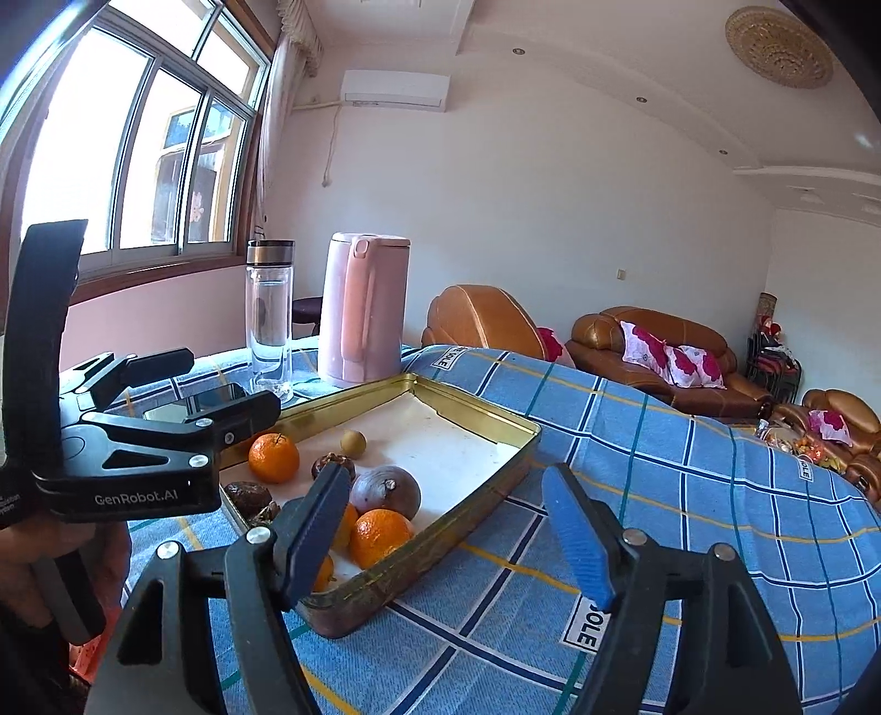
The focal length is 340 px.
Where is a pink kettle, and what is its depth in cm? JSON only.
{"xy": [365, 279], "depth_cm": 38.9}
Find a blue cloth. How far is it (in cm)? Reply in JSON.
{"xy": [472, 639], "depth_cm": 16.2}
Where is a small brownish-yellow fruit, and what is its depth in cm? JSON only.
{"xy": [353, 443], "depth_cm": 31.8}
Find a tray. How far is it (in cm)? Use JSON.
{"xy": [335, 611], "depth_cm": 14.0}
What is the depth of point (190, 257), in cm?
127.7
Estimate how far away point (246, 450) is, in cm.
27.6
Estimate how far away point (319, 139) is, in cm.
195.1
